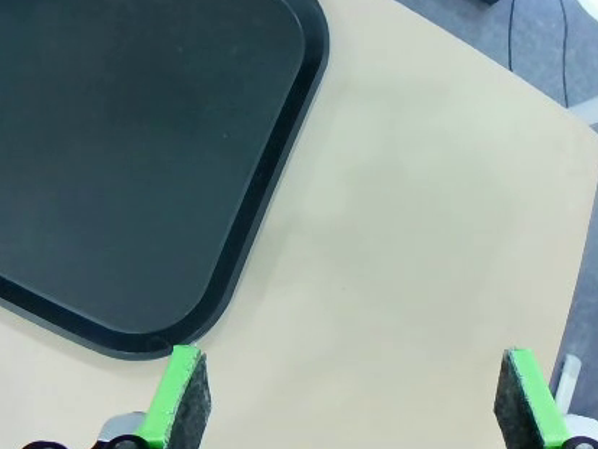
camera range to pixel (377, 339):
33.3 cm.
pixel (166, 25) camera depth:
31.1 cm.
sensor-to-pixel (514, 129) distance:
37.9 cm.
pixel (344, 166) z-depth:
33.8 cm.
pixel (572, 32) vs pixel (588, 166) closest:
Pixel (588, 166).
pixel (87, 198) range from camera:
29.0 cm.
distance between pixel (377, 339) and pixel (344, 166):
11.6 cm.
